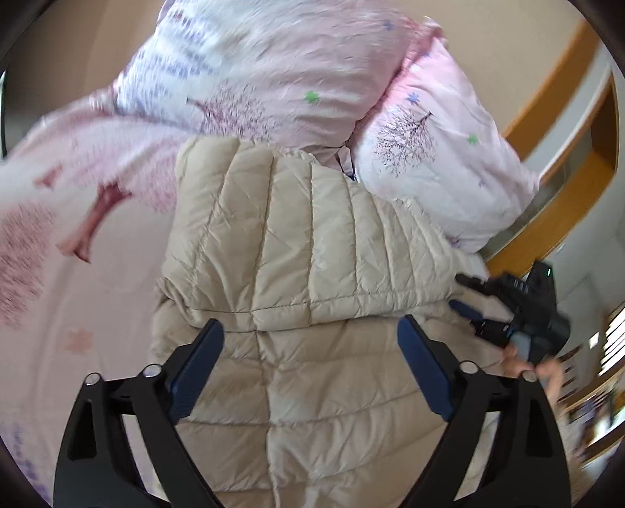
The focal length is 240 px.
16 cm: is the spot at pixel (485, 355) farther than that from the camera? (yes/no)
Yes.

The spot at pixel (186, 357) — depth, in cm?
7.6 cm.

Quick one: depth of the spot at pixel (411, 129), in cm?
35.9 cm.

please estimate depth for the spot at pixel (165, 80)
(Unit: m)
0.221 m.

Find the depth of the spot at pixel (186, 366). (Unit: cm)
7.1 cm.

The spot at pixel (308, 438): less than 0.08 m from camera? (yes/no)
No.

